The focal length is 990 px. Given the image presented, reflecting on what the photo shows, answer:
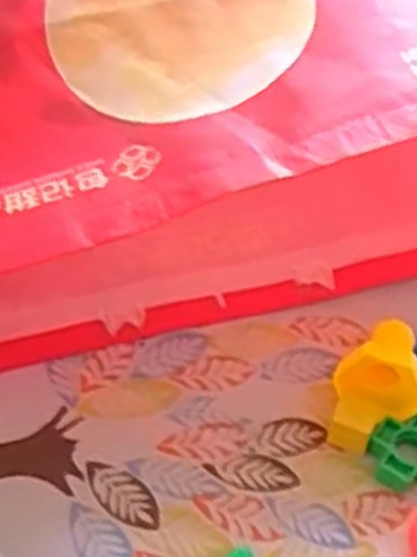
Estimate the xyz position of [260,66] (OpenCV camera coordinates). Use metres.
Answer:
(0.027, -0.110, 0.511)

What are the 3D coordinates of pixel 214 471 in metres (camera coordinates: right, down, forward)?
(0.003, 0.094, 0.481)

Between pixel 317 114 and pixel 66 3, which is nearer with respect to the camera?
pixel 317 114

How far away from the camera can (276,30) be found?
52.6 cm

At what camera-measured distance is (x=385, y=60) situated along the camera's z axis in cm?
50.2

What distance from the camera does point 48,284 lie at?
1.772ft

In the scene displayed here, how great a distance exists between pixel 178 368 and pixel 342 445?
0.09 metres

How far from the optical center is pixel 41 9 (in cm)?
52.7

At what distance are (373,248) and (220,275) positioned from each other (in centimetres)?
9.1

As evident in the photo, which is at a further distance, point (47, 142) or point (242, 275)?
point (242, 275)

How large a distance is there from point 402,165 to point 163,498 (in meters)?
0.26

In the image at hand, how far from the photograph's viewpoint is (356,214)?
58.0 centimetres

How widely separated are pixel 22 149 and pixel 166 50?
0.314ft

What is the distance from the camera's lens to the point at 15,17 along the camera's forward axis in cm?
52.0

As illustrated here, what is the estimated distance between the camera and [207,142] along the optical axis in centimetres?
48.5

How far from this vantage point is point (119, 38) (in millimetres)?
536

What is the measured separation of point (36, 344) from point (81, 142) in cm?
11.2

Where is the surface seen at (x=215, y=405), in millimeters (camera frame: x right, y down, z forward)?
(3, 65, 506)

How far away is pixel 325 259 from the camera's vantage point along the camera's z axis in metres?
0.57

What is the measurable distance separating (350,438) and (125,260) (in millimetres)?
164

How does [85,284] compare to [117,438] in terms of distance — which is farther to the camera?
[85,284]
